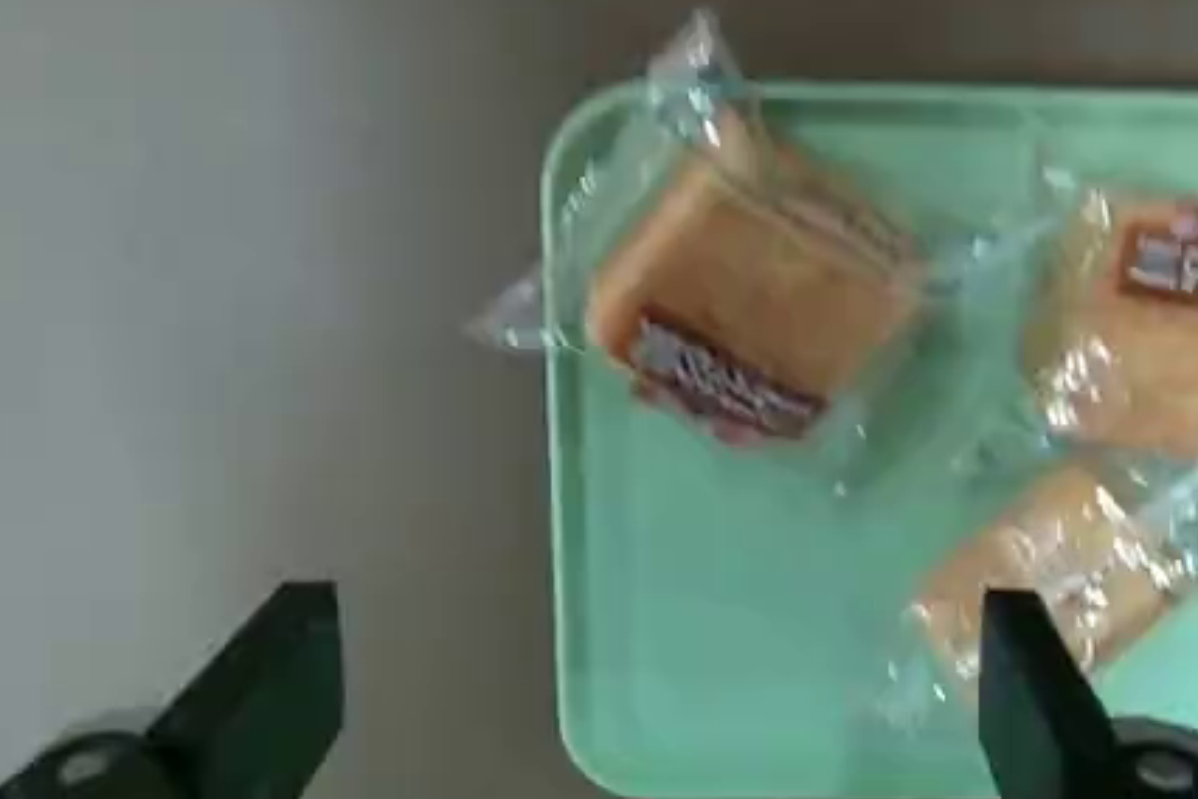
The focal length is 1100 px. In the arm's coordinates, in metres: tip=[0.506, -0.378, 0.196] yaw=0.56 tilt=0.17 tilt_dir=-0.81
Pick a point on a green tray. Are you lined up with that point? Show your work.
Green tray: at (729, 597)
Going straight down, the gripper lands at: (683, 276)
Offset right in the picture: about 0.012 m
Offset up in the picture: about -0.134 m
Picture right, in the arm's axes = (cos(yaw), sin(yaw)) = (cos(0.56), sin(0.56)) = (0.847, 0.531)
Picture up, in the arm's axes = (-sin(yaw), cos(yaw)) = (-0.531, 0.847)
Move = offset right * picture right + offset up * picture up = 0.012 * (0.847, 0.531) + (-0.134) * (-0.531, 0.847) = (0.081, -0.107) m
Target = tip + move = (0.506, -0.378) + (0.081, -0.107) = (0.587, -0.485) m
Length of the move = sqrt(0.081^2 + (-0.107)^2) = 0.134 m
Lined up (within 0.02 m)? 0.134 >= 0.02, so no
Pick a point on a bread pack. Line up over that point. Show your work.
Bread pack: at (1190, 324)
Going straight down, the gripper lands at: (683, 276)
Offset right in the picture: about 0.145 m
Offset up in the picture: about -0.020 m
Picture right, in the arm's axes = (cos(yaw), sin(yaw)) = (cos(0.56), sin(0.56)) = (0.847, 0.531)
Picture up, in the arm's axes = (-sin(yaw), cos(yaw)) = (-0.531, 0.847)
Move = offset right * picture right + offset up * picture up = 0.145 * (0.847, 0.531) + (-0.020) * (-0.531, 0.847) = (0.133, 0.060) m
Target = tip + move = (0.506, -0.378) + (0.133, 0.060) = (0.639, -0.318) m
Length of the move = sqrt(0.133^2 + 0.060^2) = 0.146 m
Lined up already (within 0.02 m)? 0.146 >= 0.02, so no
